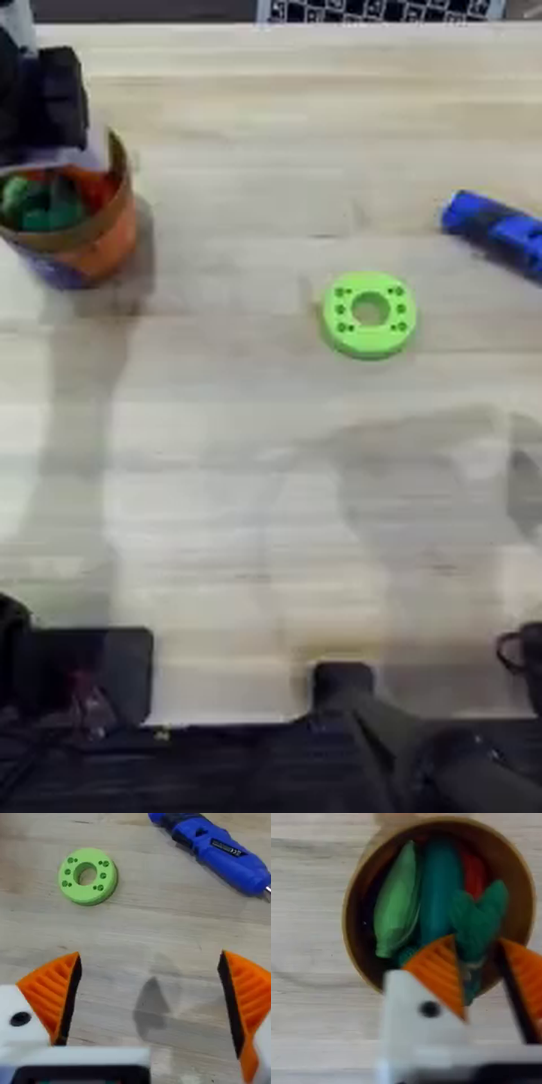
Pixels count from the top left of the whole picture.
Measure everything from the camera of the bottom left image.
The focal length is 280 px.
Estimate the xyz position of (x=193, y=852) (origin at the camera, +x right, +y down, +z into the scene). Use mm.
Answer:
(83, -137, 389)

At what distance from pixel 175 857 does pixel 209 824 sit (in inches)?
2.63

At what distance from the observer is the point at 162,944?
395 millimetres

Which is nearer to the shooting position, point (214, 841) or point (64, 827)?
point (214, 841)

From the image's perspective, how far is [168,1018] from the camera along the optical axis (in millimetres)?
376

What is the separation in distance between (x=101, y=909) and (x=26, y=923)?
12.5cm

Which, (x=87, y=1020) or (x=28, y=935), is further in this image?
(x=28, y=935)

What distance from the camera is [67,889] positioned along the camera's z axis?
41.6 centimetres

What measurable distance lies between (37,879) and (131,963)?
21.1cm

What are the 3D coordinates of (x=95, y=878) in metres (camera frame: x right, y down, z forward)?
(-0.061, -0.110, 0.430)

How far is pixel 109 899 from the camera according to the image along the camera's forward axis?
42.3 cm

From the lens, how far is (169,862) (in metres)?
0.416

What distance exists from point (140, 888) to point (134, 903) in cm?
2.6

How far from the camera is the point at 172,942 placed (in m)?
0.393

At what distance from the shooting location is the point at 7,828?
1.585ft

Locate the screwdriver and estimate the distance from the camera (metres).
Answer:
(217, 850), 0.361 metres

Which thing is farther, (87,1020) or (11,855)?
(11,855)

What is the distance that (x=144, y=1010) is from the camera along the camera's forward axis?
0.384m

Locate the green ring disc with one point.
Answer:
(87,876)
